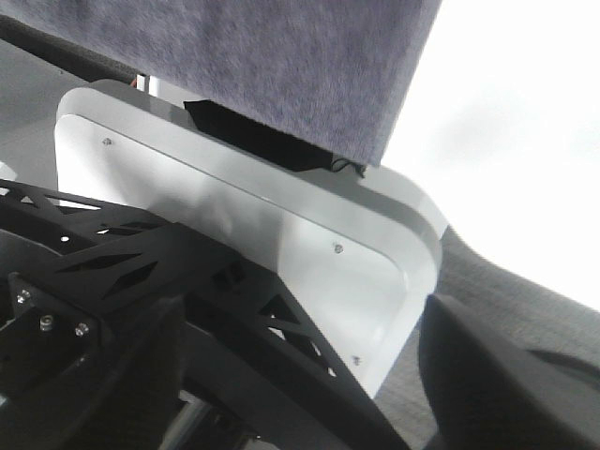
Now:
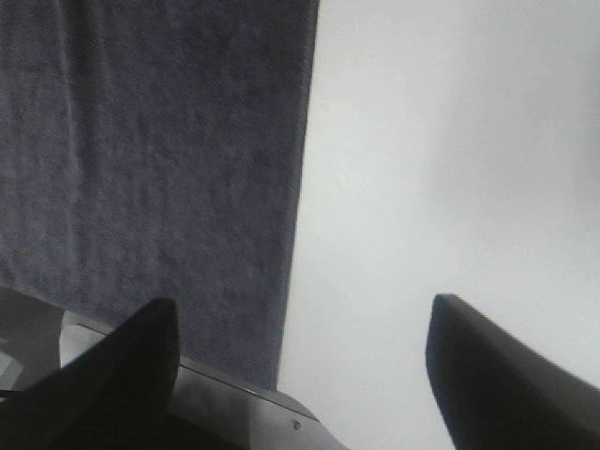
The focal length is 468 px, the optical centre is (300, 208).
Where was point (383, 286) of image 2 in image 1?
out of view
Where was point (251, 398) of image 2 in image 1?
[287, 215]
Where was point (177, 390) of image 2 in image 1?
[198, 203]
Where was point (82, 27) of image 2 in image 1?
out of view
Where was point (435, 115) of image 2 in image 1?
out of view
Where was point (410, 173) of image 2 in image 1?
out of view
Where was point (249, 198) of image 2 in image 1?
out of view
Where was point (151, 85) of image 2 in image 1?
out of view
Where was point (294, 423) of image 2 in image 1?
[336, 245]
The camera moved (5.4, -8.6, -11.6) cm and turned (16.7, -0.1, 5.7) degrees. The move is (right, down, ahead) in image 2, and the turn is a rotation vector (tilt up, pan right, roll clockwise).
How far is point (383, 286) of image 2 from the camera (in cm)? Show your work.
In image 1: out of view, so can't triangulate
Estimated depth ≈ 29.0 cm
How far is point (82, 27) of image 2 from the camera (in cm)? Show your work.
In image 1: out of view, so can't triangulate
Estimated depth ≈ 31.1 cm
